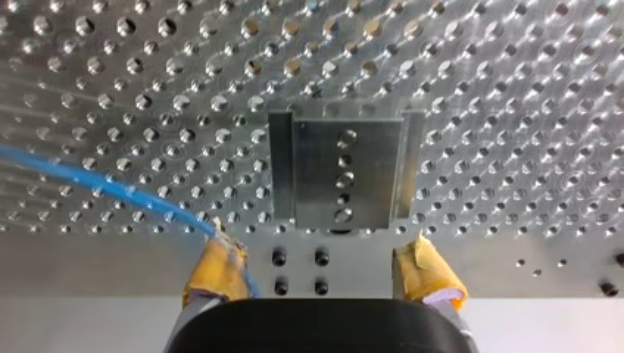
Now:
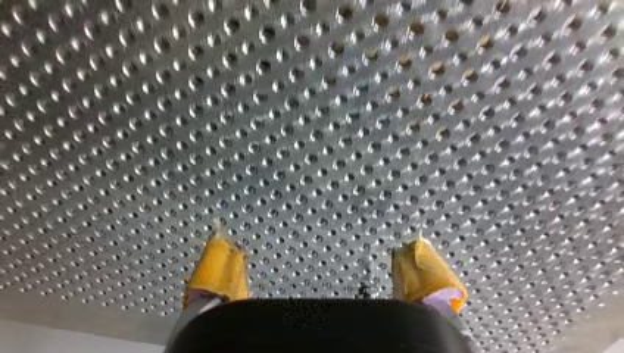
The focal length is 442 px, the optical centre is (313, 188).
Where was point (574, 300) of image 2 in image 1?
out of view
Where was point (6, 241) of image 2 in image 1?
out of view
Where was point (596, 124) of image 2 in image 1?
out of view
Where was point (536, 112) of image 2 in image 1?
out of view
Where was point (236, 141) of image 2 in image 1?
out of view
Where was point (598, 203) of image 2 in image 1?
out of view
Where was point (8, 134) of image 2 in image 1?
out of view
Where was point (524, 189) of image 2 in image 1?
out of view
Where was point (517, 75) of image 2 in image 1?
out of view
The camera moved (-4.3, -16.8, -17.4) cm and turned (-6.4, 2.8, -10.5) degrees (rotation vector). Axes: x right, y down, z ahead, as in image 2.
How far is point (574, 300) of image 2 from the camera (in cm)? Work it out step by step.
Match in image 1: out of view, so can't triangulate
Estimated depth ≈ 40.2 cm
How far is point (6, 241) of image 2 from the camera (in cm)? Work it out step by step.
Match in image 1: out of view, so can't triangulate
Estimated depth ≈ 39.6 cm
